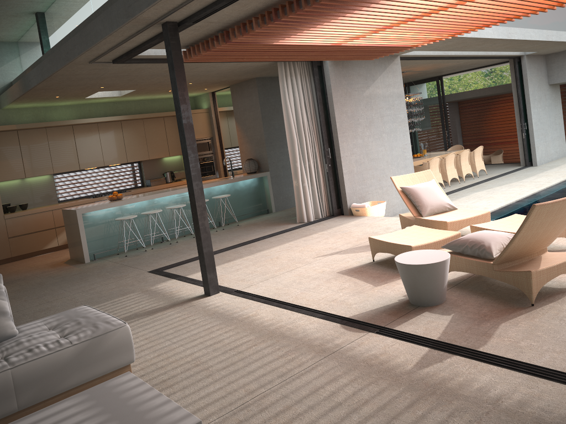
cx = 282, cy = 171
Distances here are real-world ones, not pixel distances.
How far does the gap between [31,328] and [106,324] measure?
2.33ft

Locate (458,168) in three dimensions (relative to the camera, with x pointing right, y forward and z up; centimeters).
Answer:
(473, 1318, 6)

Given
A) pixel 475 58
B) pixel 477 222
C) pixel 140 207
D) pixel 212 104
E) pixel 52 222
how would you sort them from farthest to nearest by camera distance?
pixel 475 58, pixel 212 104, pixel 52 222, pixel 140 207, pixel 477 222

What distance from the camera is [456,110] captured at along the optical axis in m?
20.7

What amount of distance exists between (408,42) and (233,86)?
15.5ft

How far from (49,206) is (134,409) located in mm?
8047

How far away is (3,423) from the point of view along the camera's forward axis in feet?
10.0

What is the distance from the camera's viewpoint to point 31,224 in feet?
30.9

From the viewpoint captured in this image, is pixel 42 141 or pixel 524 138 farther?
pixel 524 138

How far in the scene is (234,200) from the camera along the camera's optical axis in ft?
33.5

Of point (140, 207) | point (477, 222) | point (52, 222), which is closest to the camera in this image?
point (477, 222)

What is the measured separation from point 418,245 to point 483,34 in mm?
6158

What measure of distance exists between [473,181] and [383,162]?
4472 millimetres

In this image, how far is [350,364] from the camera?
130 inches

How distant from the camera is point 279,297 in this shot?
497cm

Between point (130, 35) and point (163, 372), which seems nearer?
point (163, 372)

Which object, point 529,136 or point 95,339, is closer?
point 95,339

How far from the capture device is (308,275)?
558 centimetres

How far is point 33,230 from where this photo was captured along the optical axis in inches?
372

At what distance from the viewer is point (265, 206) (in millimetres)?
10737

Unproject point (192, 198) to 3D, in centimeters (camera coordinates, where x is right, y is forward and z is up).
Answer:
(-98, 525, -29)

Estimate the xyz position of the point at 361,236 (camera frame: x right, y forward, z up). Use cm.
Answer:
(115, 718, -96)

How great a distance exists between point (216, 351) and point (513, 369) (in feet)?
6.91
